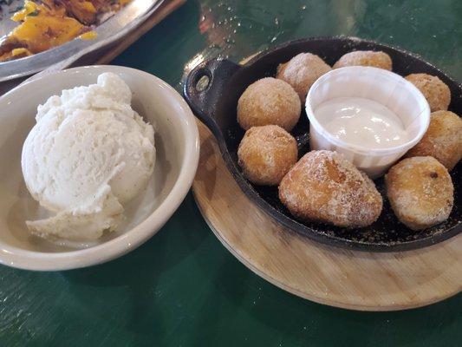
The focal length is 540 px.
In this picture, how far from the camera is the scoop of vanilla ice cream? around 275mm
Say how far the creamy white dipping sauce located at (x=361, y=122) is from the black skillet located at (x=223, y=123). around 79mm
The fried dough ball located at (x=330, y=191) to the ramekin of dipping sauce located at (x=366, y=116), how far? around 65mm
Give me the depth of the ramekin of dipping sauce located at (x=366, y=116). around 314mm
distance from camera to the black skillet located at (x=223, y=123)? around 315mm
Depth to the creamy white dipping sauce located at (x=361, y=122), please. around 311mm
